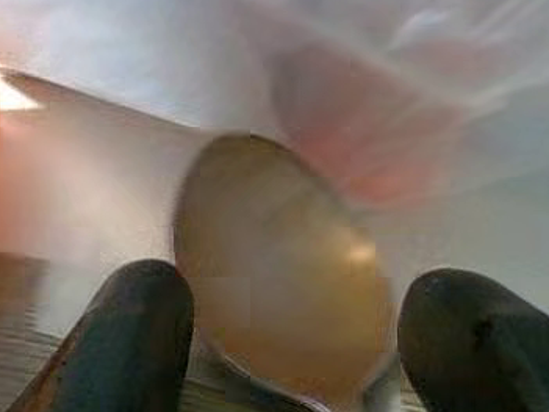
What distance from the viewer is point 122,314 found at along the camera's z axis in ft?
0.28

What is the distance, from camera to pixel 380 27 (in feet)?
0.32

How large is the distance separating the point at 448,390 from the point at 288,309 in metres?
0.03

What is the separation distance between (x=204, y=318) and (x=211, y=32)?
0.05 meters

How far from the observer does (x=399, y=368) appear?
0.355 ft

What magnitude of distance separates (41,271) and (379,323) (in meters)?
0.06

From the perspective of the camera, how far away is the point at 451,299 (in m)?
0.09

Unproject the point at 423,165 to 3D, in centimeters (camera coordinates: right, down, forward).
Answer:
(2.8, -0.8, 12.3)

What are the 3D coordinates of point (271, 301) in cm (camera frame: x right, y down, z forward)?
(-0.1, 1.7, 11.4)

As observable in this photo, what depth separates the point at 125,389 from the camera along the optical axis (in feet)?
0.22

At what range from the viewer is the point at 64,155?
0.13m

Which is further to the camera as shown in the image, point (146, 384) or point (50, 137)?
point (50, 137)

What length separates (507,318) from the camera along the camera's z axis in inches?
3.17

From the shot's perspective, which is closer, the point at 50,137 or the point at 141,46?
the point at 141,46

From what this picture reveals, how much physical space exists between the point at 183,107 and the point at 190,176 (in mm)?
23

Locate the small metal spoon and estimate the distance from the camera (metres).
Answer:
[282, 278], 0.118 metres

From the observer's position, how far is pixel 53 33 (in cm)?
9.8
